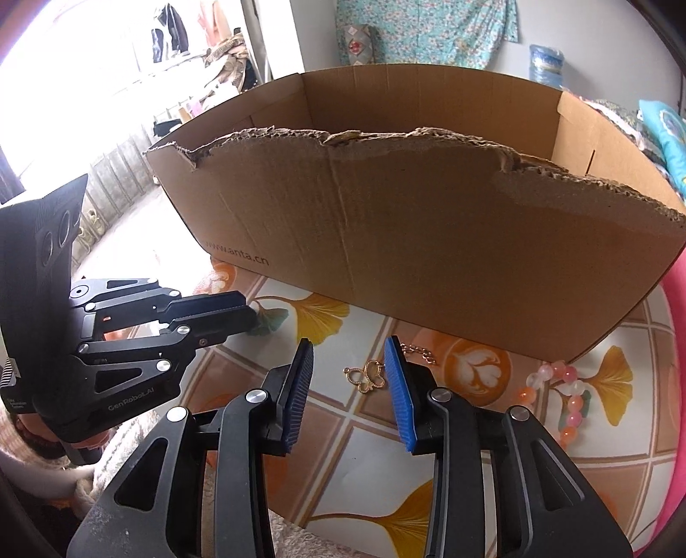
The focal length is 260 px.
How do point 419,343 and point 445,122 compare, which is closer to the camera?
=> Going with point 419,343.
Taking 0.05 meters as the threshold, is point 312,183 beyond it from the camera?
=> yes
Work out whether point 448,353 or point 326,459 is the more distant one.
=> It would be point 448,353.
